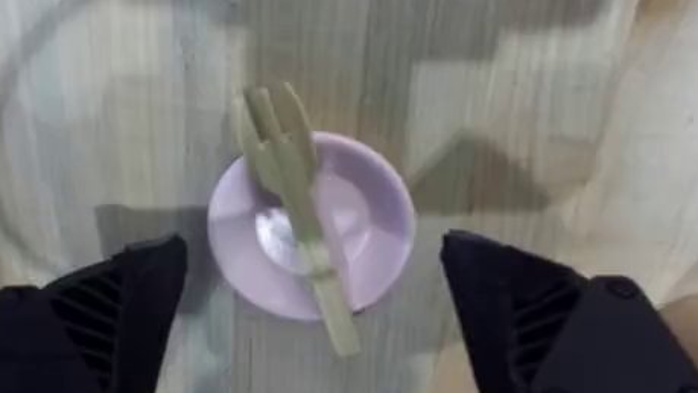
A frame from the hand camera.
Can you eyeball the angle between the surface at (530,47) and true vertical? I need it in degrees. 90 degrees.
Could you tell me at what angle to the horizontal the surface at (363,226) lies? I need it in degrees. 8 degrees.
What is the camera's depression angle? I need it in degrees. 68 degrees.
